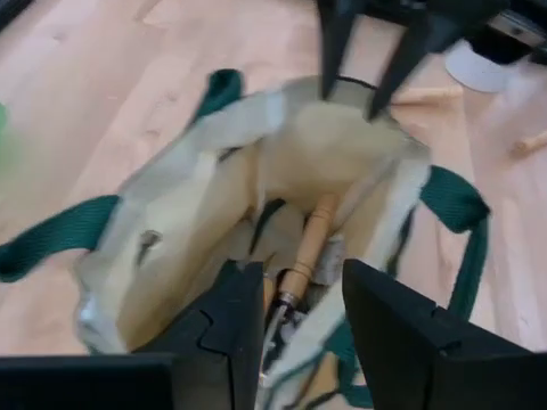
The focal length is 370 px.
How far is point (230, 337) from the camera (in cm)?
6.3
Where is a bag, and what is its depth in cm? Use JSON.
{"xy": [277, 147], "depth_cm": 24.7}
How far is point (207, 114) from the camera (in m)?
0.187
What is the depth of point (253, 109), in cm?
20.1
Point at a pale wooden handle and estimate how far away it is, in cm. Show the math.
Location: (298, 278)
Opposite edges: (290, 293), (332, 195)
Size in pixels = √((332 - 290)² + (293 - 195)²) = 107 px
Actual size ≈ 8.3 cm
Depth = focal length × actual size / size in pixels = 370 × 8.3 / 107 = 28.7 cm
